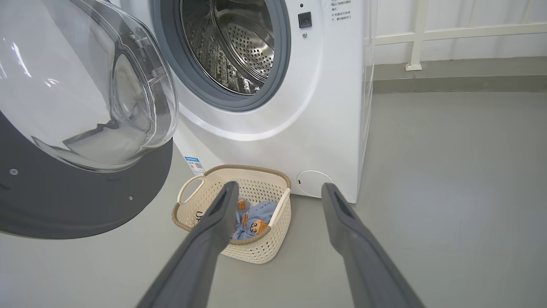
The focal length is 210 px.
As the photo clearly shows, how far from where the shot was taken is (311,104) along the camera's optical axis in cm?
41.7

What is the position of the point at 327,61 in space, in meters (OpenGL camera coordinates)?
(0.094, 0.153, -0.355)

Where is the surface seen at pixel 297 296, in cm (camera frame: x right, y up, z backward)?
(5.2, -29.9, -43.0)

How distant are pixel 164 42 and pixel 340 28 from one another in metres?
0.393

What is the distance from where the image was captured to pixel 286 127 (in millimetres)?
480

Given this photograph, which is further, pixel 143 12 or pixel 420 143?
pixel 420 143

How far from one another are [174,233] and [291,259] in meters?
0.373

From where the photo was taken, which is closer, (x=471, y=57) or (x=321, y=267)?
(x=321, y=267)

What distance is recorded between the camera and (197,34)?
545 millimetres

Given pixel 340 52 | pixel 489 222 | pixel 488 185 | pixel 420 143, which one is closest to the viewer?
pixel 340 52

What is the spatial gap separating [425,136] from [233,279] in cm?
75.3

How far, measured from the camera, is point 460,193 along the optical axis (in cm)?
52.2

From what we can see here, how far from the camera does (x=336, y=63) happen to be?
35.2 centimetres

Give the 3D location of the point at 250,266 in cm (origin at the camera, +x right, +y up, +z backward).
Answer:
(-5.2, -27.4, -50.2)

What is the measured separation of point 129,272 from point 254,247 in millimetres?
406

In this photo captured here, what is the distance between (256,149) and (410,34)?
2.959 ft

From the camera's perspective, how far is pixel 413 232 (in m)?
0.477

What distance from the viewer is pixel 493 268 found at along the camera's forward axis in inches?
14.95

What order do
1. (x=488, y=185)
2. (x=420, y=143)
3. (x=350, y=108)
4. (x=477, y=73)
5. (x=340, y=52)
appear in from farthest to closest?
(x=477, y=73)
(x=420, y=143)
(x=488, y=185)
(x=350, y=108)
(x=340, y=52)

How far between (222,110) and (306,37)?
0.283 meters

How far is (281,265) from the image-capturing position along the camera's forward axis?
48.8cm

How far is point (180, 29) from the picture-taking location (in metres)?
0.501

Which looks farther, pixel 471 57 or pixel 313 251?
pixel 471 57
